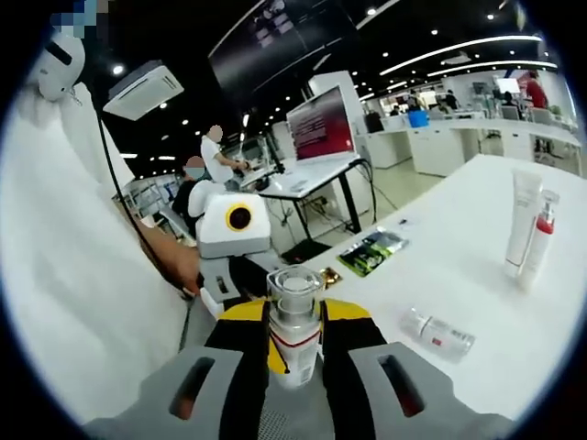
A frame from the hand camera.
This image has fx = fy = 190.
> Okay, the point at (271, 124) versus the point at (211, 247): which one's closer to the camera?
the point at (211, 247)
> From where this photo was taken, how far away is the point at (172, 83)?
around 167 cm
> Can you tell me which is farther away, the point at (432, 172) or the point at (341, 144)?
the point at (432, 172)
> What is the true 3D distance from the point at (235, 205) to the point at (368, 125)?
around 377 cm
